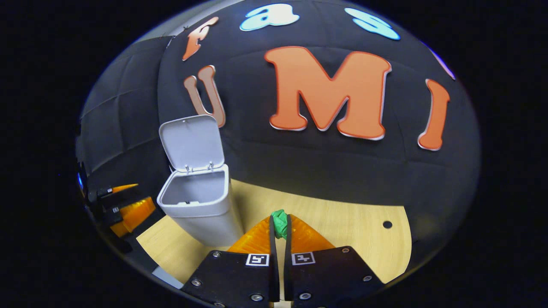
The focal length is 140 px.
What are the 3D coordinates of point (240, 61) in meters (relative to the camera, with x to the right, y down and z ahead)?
(-0.117, -0.382, 0.367)

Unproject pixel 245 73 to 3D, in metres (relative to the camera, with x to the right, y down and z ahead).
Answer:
(-0.099, -0.330, 0.396)

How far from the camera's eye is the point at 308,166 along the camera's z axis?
0.552 meters

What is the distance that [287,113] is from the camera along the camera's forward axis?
0.436 meters

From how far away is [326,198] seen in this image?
0.615 m

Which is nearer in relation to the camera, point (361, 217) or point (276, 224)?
point (276, 224)

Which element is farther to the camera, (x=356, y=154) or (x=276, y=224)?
(x=356, y=154)

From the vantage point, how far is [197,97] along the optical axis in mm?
489

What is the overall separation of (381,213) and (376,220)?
0.208 feet

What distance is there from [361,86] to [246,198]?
2.348ft

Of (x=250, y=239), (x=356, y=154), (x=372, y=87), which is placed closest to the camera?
(x=250, y=239)

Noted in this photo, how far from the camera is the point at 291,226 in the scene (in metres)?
0.111

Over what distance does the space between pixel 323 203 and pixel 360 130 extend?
41.4cm

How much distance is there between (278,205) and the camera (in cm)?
61.6

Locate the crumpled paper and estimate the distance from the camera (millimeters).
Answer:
(280, 222), 121 millimeters

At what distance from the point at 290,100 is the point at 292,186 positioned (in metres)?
0.437

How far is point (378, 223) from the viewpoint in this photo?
416mm

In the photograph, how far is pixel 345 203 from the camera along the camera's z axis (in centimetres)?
57.9
